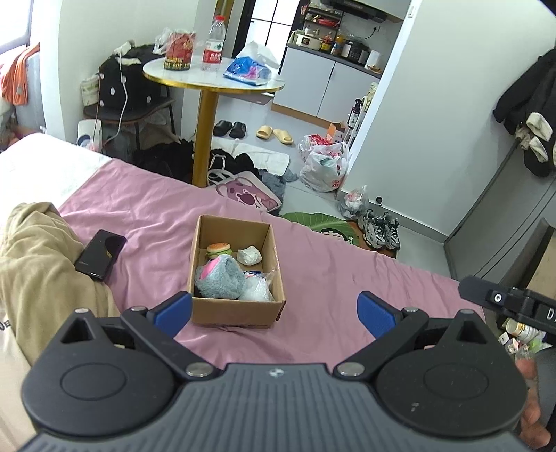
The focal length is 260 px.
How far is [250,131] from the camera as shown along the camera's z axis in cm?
205.1

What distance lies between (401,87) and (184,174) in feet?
4.074

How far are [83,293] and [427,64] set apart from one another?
159.5 cm

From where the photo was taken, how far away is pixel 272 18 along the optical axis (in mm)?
2198

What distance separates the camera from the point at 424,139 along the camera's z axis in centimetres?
124.1

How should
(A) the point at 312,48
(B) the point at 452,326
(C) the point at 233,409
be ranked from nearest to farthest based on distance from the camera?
(C) the point at 233,409 → (B) the point at 452,326 → (A) the point at 312,48

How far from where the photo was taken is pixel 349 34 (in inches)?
80.26

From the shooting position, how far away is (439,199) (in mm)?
1456

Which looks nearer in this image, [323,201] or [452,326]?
[452,326]

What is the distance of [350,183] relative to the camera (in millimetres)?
1567

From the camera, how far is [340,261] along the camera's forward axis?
0.638m

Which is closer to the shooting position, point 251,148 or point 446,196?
point 446,196

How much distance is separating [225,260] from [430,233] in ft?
5.499

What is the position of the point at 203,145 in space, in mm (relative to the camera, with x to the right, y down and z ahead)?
(-323, -391, 1085)

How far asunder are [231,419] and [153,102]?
1.467 metres

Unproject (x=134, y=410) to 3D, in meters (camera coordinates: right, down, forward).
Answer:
(-0.031, 0.039, 0.041)

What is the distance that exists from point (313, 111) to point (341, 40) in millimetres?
898

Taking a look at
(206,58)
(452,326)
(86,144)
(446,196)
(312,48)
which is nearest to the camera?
(452,326)

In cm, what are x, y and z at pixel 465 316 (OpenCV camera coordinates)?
(7.5, 3.3, 7.8)

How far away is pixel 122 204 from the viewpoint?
589 mm

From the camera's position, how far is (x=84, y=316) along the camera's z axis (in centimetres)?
7.6

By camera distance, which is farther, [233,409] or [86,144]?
[86,144]

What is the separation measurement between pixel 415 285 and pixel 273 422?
71.9cm
